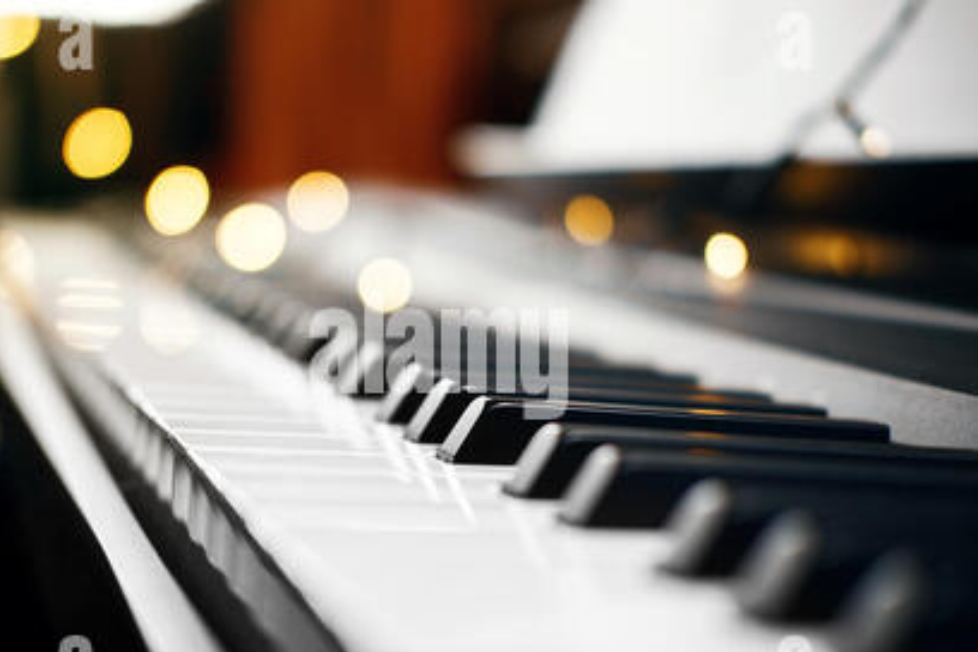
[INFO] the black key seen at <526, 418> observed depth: 325 millimetres
